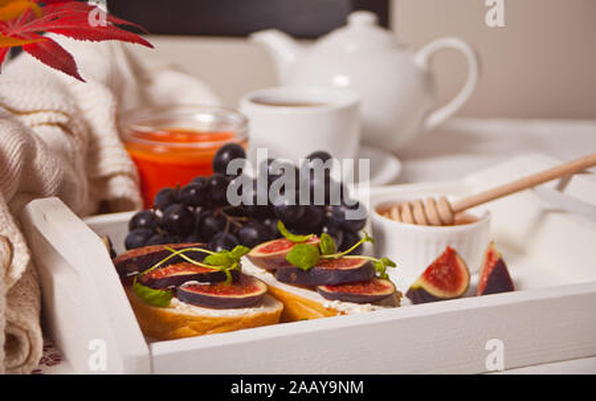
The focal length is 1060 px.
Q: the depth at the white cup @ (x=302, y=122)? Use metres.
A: 0.903 m
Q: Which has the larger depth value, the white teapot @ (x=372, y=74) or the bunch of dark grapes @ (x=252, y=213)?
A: the white teapot
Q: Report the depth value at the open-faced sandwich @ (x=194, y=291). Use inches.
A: 24.0 in
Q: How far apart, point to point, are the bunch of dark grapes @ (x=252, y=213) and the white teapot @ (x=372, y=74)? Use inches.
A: 12.9 in
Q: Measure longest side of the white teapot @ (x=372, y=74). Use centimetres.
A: 21.3 cm
